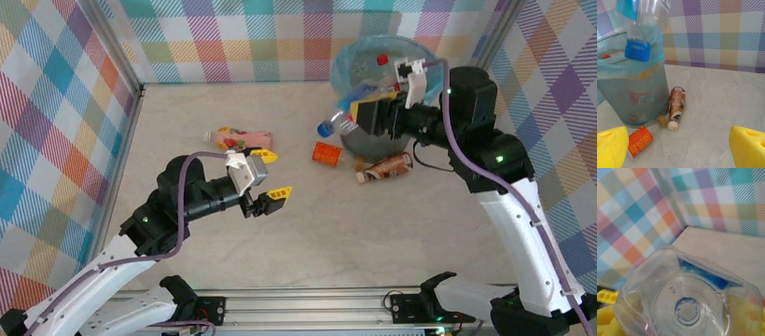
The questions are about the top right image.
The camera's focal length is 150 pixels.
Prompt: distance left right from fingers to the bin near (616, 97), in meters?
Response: 0.191 to the left

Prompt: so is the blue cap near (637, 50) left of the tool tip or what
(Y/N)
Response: Y

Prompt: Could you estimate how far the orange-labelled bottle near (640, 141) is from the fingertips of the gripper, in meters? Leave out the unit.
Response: 0.376

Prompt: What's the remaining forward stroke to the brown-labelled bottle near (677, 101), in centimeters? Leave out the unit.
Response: 37.3

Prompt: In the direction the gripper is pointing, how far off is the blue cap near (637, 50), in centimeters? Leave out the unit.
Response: 10.3

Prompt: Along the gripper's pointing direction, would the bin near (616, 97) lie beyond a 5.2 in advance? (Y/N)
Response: Y

